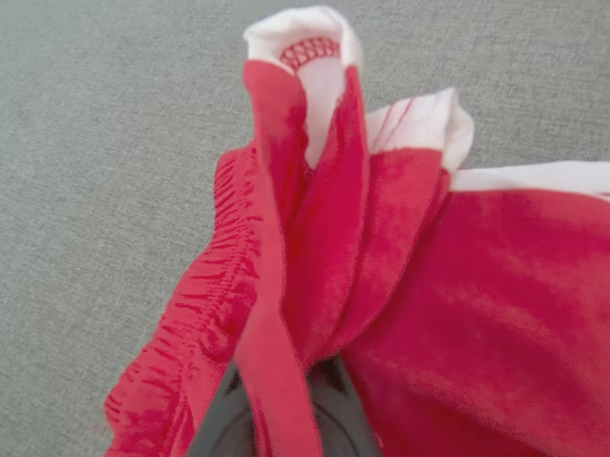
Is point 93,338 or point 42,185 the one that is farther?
point 42,185

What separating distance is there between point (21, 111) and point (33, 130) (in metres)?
0.023

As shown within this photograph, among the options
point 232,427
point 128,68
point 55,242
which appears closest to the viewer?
point 232,427

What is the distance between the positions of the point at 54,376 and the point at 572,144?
21.2 cm

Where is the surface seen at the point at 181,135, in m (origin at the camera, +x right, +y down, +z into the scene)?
(-0.057, -0.042, 0.212)

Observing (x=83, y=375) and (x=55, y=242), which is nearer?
(x=83, y=375)

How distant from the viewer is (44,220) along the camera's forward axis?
8.36 inches

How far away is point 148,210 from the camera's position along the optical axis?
0.196 meters

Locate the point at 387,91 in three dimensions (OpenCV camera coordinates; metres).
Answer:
(0.034, -0.057, 0.195)

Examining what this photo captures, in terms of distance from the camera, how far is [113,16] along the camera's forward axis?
0.926 ft

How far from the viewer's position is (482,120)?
17.7cm

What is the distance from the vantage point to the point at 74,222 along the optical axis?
0.206 meters

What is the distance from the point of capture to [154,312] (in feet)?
0.565

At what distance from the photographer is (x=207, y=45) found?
0.240 m

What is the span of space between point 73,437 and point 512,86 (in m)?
0.214

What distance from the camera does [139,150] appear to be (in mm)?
214

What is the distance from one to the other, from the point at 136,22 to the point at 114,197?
0.127 meters
